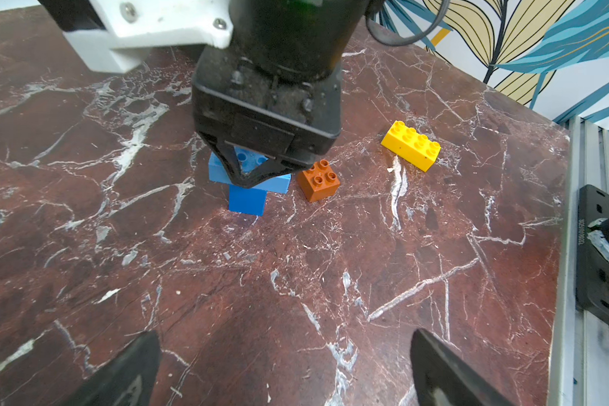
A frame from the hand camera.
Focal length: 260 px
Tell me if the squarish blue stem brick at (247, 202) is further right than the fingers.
No
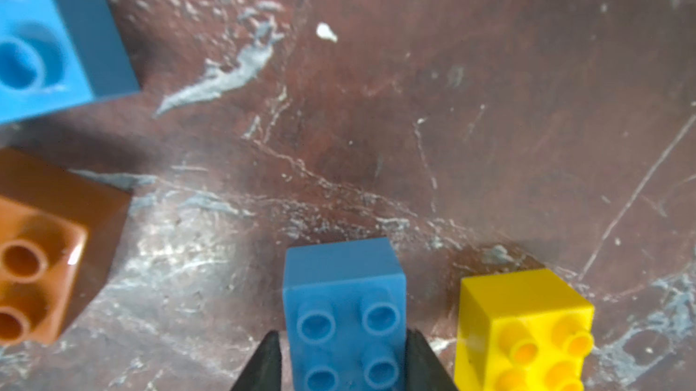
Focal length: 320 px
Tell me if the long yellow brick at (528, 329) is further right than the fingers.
Yes
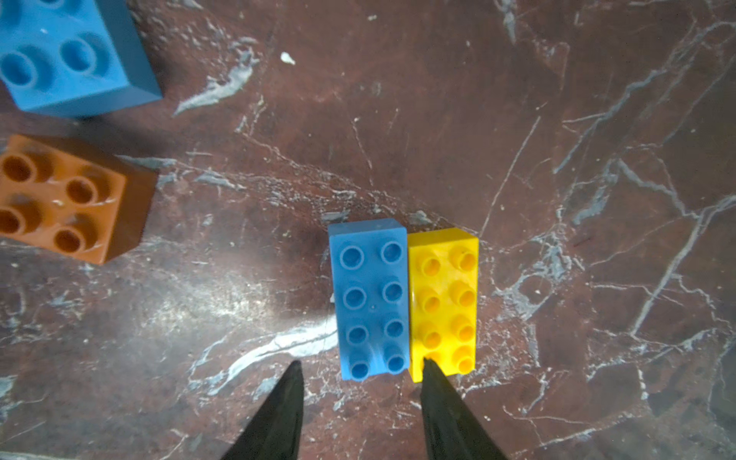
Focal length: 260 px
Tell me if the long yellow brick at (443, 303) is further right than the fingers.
Yes
